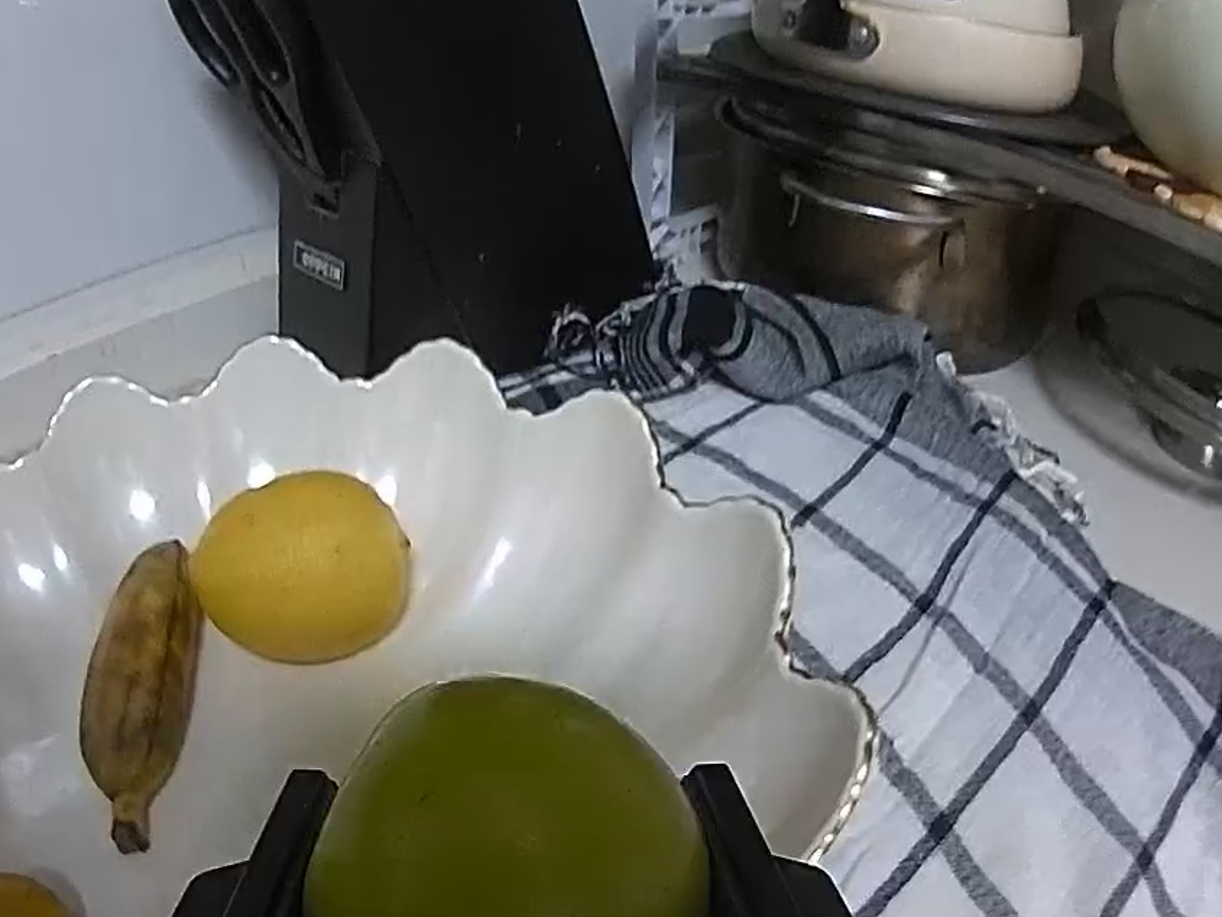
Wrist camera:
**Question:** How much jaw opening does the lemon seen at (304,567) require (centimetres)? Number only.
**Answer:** 6.1

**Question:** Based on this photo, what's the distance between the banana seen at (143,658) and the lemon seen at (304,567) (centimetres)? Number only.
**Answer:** 5.3

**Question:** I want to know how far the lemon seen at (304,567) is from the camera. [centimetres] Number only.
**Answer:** 23.7

